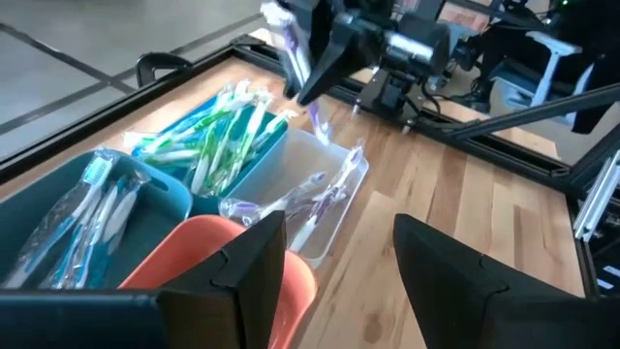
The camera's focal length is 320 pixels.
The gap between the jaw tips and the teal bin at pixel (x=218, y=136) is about 362 millimeters.
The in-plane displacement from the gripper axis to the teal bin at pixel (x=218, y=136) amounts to 141 millimeters left and 40 millimeters down.
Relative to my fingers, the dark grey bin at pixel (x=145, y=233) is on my left.
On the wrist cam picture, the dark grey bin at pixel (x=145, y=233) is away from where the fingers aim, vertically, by 131 millimeters down.
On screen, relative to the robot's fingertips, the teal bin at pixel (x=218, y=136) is higher.
